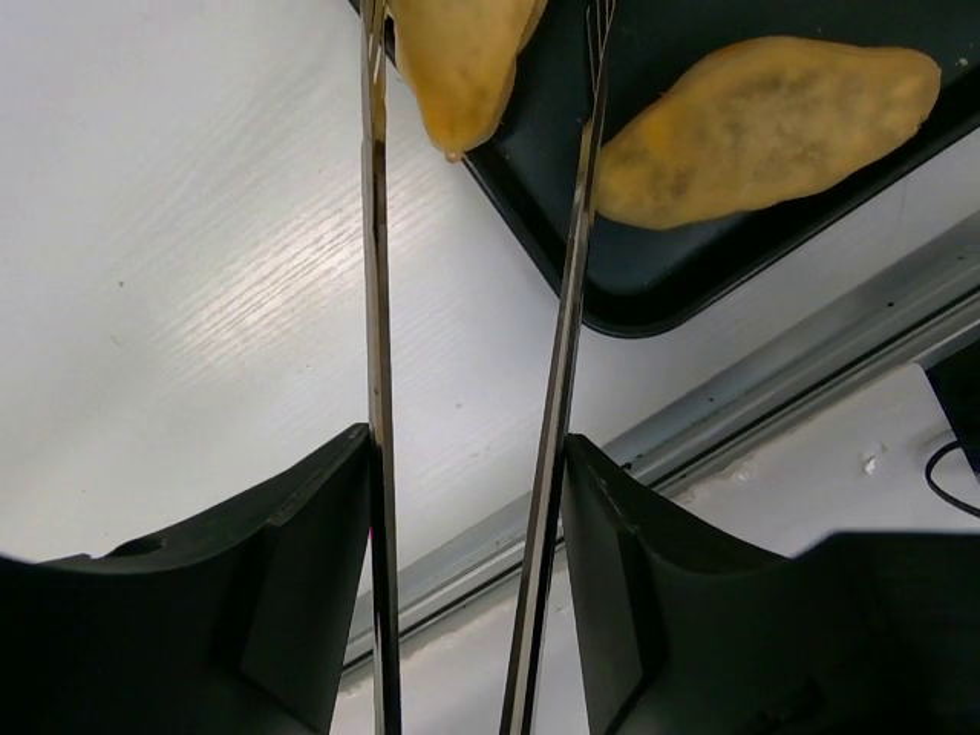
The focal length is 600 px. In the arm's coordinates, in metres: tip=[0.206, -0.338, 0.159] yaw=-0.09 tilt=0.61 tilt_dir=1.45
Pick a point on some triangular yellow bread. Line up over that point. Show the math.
Triangular yellow bread: pixel (452, 54)
Spot straight below the gripper: (472, 326)
Offset right in the image ≈ -0.006 m
Offset up in the image ≈ 0.107 m
Image right, in the arm's axes = (cos(yaw), sin(yaw)) = (cos(-0.09), sin(-0.09)) = (0.996, -0.090)
Image up, in the arm's axes = (-sin(yaw), cos(yaw)) = (0.090, 0.996)
Move = offset right * image right + offset up * image up = -0.006 * (0.996, -0.090) + 0.107 * (0.090, 0.996) = (0.004, 0.107) m
Goal = tip + move = (0.206, -0.338) + (0.004, 0.107) = (0.210, -0.231) m
Distance to move = sqrt(0.004^2 + 0.107^2) = 0.107 m
Lined up to begin with (within 0.02 m)? 0.107 >= 0.02, so no
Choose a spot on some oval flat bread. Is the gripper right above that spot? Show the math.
Oval flat bread: pixel (766, 130)
Spot straight below the gripper: (472, 326)
Offset right in the image ≈ 0.112 m
Offset up in the image ≈ 0.084 m
Image right, in the arm's axes = (cos(yaw), sin(yaw)) = (cos(-0.09), sin(-0.09)) = (0.996, -0.090)
Image up, in the arm's axes = (-sin(yaw), cos(yaw)) = (0.090, 0.996)
Move = offset right * image right + offset up * image up = 0.112 * (0.996, -0.090) + 0.084 * (0.090, 0.996) = (0.119, 0.074) m
Goal = tip + move = (0.206, -0.338) + (0.119, 0.074) = (0.325, -0.264) m
Distance to move = sqrt(0.119^2 + 0.074^2) = 0.140 m
Lined up (within 0.02 m)? 0.140 >= 0.02, so no
